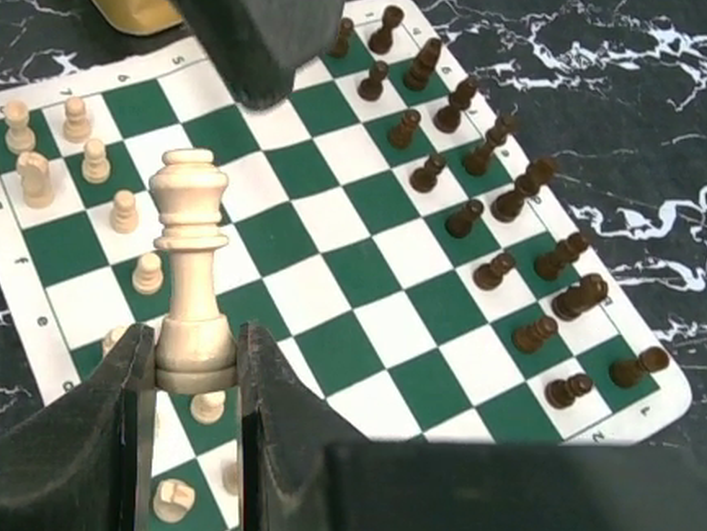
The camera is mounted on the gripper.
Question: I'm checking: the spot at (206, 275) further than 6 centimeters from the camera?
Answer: Yes

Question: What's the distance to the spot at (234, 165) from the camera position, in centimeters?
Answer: Approx. 41.6 centimeters

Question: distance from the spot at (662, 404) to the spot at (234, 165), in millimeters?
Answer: Approx. 280 millimeters

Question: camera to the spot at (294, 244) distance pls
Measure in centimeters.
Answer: Approx. 40.5 centimeters

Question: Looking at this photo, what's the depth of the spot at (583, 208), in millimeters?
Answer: Approx. 485 millimeters

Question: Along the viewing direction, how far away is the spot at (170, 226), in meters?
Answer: Approx. 0.136 meters

